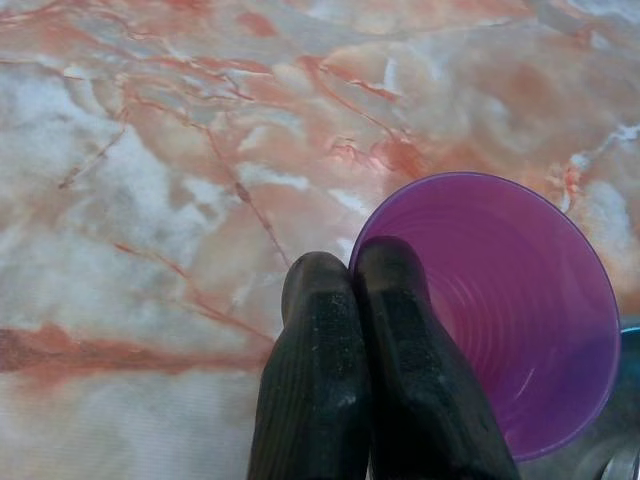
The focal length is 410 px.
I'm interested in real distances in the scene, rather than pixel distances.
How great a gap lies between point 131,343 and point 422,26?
284mm

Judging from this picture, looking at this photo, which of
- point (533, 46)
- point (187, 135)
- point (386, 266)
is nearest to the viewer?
point (386, 266)

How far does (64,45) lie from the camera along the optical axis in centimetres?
22.9

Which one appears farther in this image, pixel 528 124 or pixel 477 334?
pixel 528 124

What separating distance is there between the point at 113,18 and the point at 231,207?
150mm

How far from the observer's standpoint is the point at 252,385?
0.552ft

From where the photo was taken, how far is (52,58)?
22.3 cm

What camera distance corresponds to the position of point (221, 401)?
16.4 cm

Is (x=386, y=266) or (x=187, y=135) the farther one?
(x=187, y=135)

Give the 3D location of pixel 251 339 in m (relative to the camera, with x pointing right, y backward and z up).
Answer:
(-0.030, -0.176, -0.042)

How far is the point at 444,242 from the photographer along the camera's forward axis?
14.2 cm

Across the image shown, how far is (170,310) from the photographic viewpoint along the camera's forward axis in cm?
17.5

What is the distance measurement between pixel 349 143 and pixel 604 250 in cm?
16.0

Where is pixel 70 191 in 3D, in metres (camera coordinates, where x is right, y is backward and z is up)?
(-0.119, -0.191, 0.024)

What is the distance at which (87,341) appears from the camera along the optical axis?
0.164m

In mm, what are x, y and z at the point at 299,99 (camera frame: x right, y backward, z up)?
(-13, -242, 85)

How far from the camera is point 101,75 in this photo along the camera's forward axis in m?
0.224

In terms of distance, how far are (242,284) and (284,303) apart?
0.280ft

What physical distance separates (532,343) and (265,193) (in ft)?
0.452

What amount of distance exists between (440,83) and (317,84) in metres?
0.086

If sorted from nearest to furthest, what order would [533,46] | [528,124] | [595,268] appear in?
[595,268]
[528,124]
[533,46]

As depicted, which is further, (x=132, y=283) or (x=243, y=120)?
(x=243, y=120)

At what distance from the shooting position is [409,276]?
0.084 meters
